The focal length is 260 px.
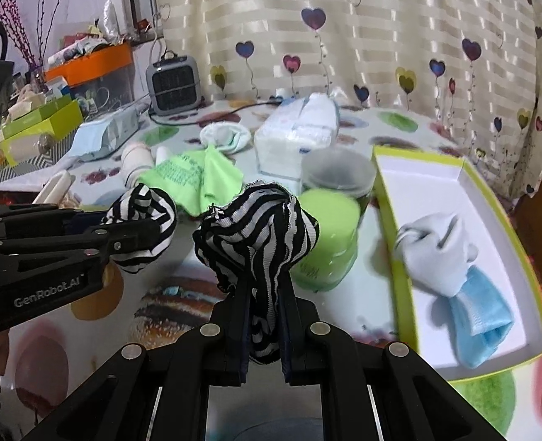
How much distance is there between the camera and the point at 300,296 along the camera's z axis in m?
0.193

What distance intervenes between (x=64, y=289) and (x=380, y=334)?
195mm

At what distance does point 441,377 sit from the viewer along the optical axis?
0.165 ft

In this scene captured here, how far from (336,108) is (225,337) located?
31.4cm

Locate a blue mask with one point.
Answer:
(478, 315)

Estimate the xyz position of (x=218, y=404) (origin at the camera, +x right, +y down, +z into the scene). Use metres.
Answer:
(-0.032, 0.120, 0.132)

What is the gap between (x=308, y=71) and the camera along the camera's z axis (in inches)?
22.55

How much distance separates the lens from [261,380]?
5.72 inches

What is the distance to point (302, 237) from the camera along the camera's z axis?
11.3 centimetres

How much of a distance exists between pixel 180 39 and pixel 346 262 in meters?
0.633

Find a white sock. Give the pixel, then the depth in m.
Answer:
[435, 253], 0.127 m

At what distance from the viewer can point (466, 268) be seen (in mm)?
146

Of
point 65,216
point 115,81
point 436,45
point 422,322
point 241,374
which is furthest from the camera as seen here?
point 115,81

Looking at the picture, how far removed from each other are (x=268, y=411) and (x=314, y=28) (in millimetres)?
724

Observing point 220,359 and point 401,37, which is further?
point 401,37

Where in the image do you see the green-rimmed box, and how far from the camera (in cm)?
(395, 253), 16.8 cm

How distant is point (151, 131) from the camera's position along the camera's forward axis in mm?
458

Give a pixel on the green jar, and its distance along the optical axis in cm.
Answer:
(329, 240), 16.0 cm

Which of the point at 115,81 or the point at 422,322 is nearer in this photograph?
the point at 422,322

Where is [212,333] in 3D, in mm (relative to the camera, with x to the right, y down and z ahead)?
(-19, 36, 75)

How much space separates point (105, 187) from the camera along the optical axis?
317mm
